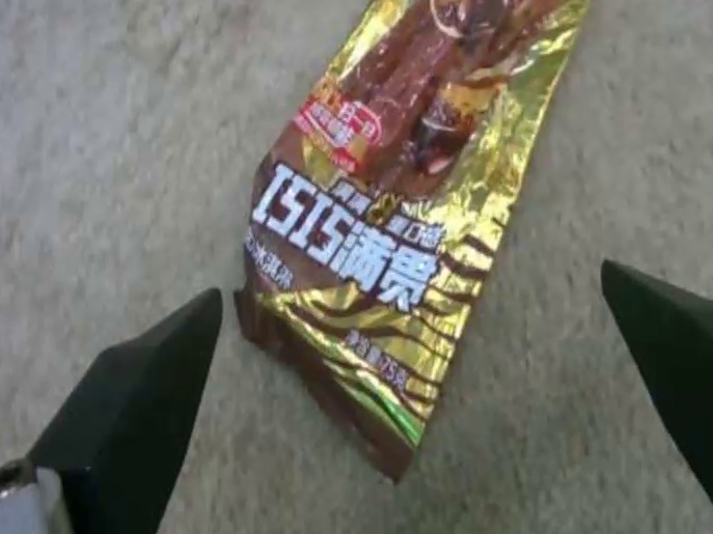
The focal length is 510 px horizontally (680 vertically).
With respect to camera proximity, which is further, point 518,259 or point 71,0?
point 71,0

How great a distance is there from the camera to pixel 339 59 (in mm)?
174

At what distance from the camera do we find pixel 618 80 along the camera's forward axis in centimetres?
17.7

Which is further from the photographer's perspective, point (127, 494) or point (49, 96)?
point (49, 96)

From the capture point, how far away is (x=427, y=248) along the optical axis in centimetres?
15.5

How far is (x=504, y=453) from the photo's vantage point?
0.152 metres

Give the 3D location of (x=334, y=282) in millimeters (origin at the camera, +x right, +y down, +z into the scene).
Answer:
(-6, 3, 153)

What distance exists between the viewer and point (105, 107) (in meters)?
0.184

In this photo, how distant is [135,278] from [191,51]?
0.066m

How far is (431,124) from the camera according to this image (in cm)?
16.3

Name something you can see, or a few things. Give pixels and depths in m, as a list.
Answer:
- gold-brown snack wrapper (406,181): 0.160 m

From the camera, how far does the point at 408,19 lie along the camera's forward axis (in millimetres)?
174

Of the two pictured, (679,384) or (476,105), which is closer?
(679,384)

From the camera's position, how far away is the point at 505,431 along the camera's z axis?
153 millimetres

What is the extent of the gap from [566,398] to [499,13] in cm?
9.7

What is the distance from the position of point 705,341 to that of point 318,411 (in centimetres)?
10.2

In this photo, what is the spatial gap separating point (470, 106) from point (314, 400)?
8.6 centimetres

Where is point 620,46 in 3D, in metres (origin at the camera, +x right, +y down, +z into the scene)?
(0.096, -0.061, 0.180)
